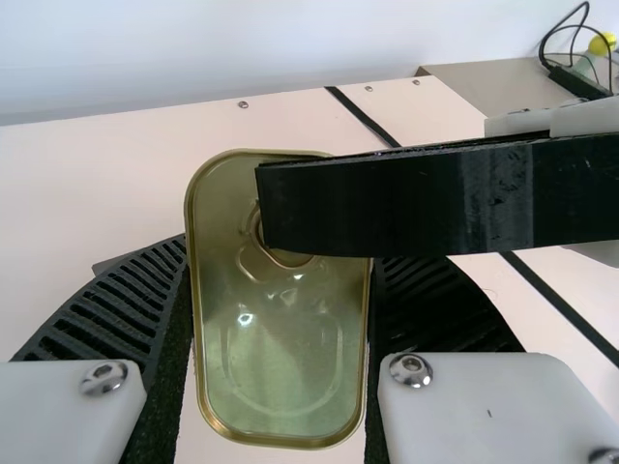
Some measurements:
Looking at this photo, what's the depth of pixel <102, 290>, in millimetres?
94 millimetres or so.

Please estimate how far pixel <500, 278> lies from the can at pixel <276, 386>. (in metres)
Roughly 0.415 metres in a straight line.

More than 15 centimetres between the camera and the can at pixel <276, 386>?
No

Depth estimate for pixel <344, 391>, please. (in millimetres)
114 millimetres or so.

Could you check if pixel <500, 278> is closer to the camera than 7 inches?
No

